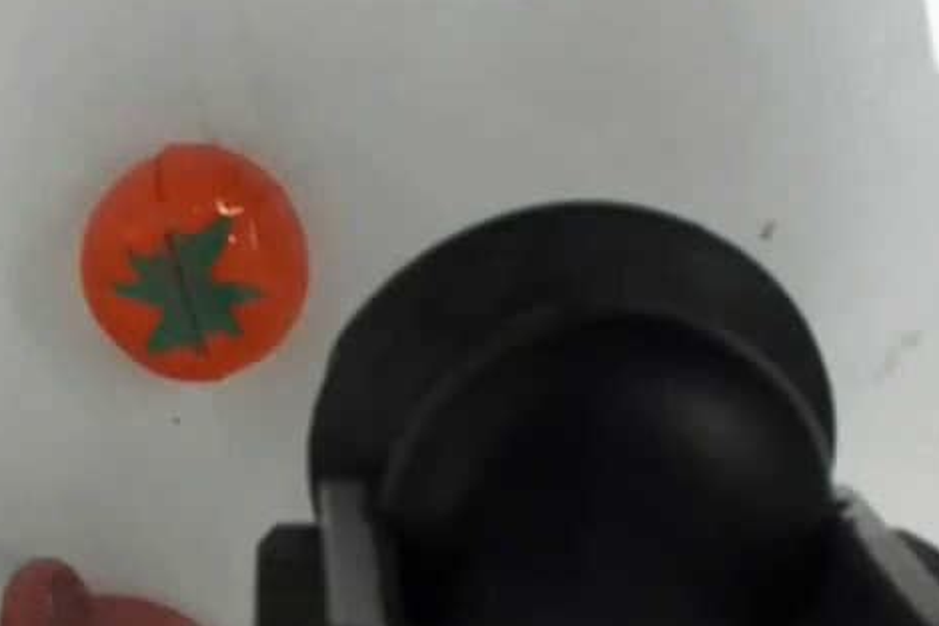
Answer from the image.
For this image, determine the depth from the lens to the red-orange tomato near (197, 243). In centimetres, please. 37.8 cm
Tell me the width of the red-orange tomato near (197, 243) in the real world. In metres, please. 0.060 m
